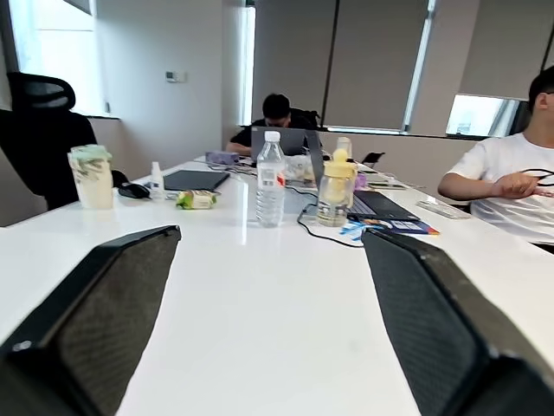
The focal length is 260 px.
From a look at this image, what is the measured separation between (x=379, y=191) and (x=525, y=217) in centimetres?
54.6

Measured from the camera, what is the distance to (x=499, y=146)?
1.12 meters

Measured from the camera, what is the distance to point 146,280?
7.7cm

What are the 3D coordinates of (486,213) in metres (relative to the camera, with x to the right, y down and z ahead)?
(0.886, -0.037, 1.124)

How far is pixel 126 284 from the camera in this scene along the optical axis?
0.222 feet

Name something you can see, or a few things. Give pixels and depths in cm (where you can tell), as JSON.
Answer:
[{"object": "laptop", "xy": [285, 139]}, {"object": "lidded cup", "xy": [92, 176], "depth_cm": 65.0}, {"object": "clear water bottle", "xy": [270, 178]}, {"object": "yellow-capped bottle", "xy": [334, 191], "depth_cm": 66.5}]

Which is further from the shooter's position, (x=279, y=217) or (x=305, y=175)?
(x=305, y=175)

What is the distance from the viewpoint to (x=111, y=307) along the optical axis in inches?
2.43

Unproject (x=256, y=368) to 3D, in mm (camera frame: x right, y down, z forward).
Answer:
(-24, 157, 281)

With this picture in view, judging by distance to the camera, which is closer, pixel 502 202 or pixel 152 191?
pixel 152 191

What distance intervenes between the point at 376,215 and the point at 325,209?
219 millimetres

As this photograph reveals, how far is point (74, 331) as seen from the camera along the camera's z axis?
0.167 ft

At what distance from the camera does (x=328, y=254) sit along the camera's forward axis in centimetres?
54.7

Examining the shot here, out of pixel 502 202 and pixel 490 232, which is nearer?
pixel 490 232

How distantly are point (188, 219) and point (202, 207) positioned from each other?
0.08 m

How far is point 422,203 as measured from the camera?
997 millimetres

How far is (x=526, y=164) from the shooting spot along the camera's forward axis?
103.0cm

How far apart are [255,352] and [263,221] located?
1.245 feet
